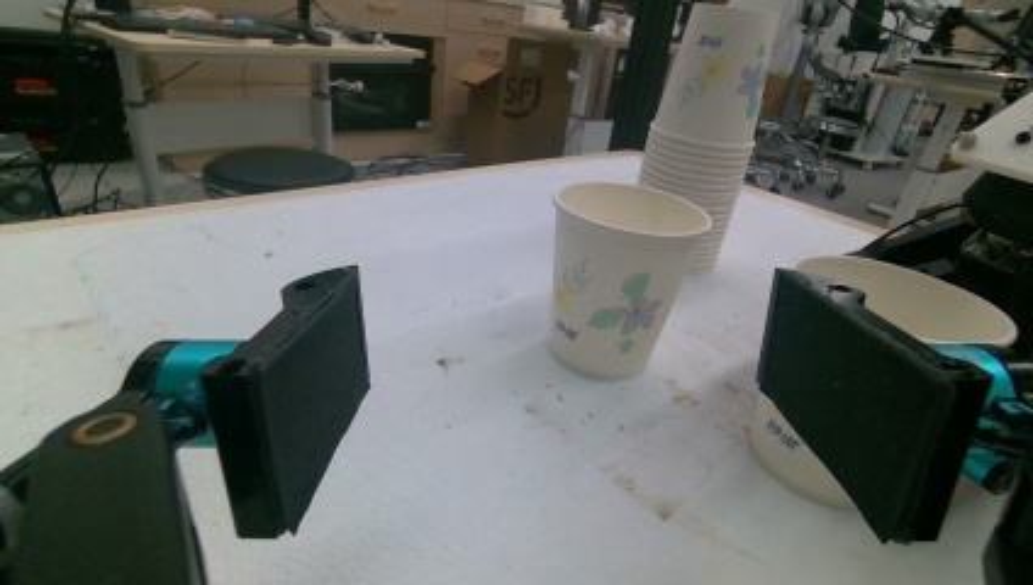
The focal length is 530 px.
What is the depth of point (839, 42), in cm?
349.2
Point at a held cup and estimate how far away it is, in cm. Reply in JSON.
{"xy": [909, 286], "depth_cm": 21.2}
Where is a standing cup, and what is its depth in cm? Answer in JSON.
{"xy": [622, 281], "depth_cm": 22.9}
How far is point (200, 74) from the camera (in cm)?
182.8
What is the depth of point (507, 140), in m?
2.60
